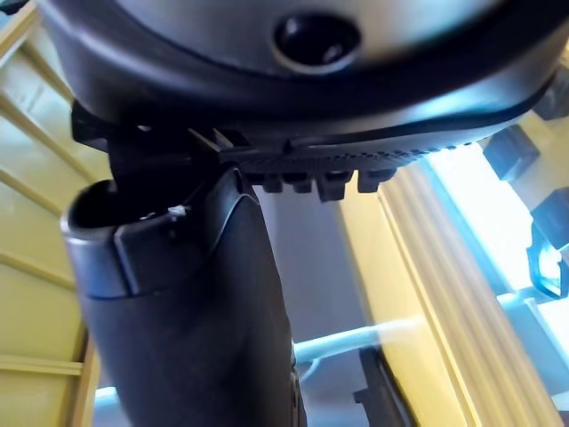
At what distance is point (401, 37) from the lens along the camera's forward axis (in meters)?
0.045

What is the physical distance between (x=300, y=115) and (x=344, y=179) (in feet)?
0.156

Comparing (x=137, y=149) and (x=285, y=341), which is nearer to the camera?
(x=137, y=149)

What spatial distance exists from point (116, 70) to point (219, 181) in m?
0.027

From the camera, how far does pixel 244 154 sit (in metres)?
0.071

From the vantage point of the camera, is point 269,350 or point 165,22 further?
point 269,350

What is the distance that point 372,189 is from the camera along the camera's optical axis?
0.104 m

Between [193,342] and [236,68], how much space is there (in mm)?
54

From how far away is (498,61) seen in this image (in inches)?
1.85

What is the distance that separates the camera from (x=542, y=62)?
0.049 meters

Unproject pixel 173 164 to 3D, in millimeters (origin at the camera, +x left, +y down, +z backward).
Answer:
(26, -12, -61)

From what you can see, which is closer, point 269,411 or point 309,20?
point 309,20

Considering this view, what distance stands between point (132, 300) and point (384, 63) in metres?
0.062

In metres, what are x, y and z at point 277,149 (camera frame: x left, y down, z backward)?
(0.003, -0.017, -0.068)

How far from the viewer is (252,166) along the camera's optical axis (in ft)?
0.261

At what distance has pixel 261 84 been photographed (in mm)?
49

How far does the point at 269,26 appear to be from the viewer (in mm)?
43

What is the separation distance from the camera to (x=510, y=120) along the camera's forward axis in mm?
60

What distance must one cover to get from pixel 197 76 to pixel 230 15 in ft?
0.037

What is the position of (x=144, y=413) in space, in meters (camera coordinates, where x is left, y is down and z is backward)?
(0.032, 0.043, -0.059)
